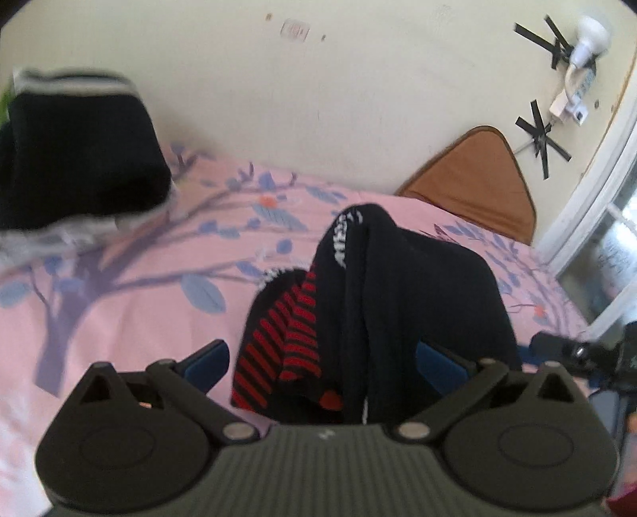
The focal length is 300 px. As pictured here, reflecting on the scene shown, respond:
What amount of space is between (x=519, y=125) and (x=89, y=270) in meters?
0.68

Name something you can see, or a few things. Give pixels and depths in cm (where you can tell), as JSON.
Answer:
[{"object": "brown headboard", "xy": [477, 179], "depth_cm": 49.7}, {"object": "pink flowered bedsheet", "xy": [131, 318], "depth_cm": 17.1}, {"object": "dark navy garment", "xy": [418, 286]}]

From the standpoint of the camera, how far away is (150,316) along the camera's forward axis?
7.06 inches

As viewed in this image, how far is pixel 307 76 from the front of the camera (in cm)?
34.7

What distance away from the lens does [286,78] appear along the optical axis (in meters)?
0.34

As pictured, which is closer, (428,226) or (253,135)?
(253,135)

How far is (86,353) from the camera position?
0.14m

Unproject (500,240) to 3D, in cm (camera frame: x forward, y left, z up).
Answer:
(55.7, -37.3, 7.4)

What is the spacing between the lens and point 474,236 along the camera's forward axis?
0.50 metres

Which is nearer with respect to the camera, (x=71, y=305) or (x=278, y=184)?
(x=71, y=305)

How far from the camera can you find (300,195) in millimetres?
407

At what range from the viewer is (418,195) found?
50.8cm

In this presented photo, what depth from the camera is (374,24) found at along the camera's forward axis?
0.30 meters

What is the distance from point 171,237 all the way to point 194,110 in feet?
0.75

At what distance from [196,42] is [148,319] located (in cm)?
35.8

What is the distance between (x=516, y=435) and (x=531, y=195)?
0.72 metres

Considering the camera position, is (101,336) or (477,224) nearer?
(101,336)

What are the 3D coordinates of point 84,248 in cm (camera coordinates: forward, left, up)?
(19.3, 20.6, 2.2)
